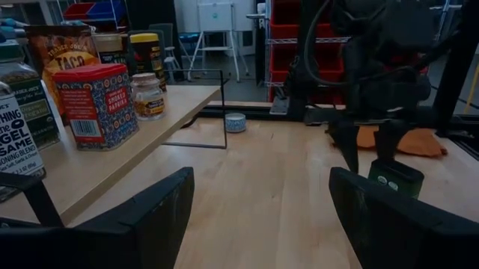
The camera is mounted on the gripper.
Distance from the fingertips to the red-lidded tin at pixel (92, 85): 8.2 in.
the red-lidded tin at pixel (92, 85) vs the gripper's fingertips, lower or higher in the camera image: Higher.
